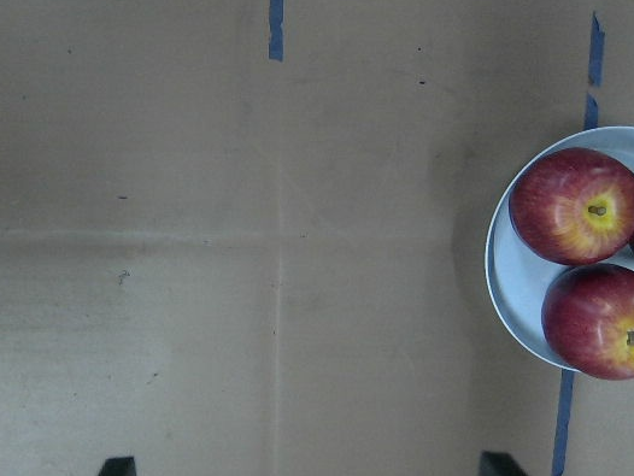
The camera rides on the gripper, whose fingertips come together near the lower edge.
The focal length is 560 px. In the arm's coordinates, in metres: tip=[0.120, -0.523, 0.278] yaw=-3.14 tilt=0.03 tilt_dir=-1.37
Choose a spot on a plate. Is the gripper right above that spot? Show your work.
Plate: at (508, 303)
Where the gripper would land: (281, 312)
Offset right in the picture ≈ 0.171 m
Offset up in the picture ≈ 0.005 m
Picture right, in the arm's axes = (cos(yaw), sin(yaw)) = (cos(-3.14), sin(-3.14)) = (-1.000, -0.002)
Picture up, in the arm's axes = (-sin(yaw), cos(yaw)) = (0.002, -1.000)
Move = offset right × picture right + offset up × picture up = 0.171 × (-1.000, -0.002) + 0.005 × (0.002, -1.000) = (-0.171, -0.005) m
Target = tip + move = (0.120, -0.523) + (-0.171, -0.005) = (-0.051, -0.528) m
Distance to move = √((-0.171)² + (-0.005)²) = 0.171 m
Lined up (within 0.02 m)? 0.171 ≥ 0.02, so no
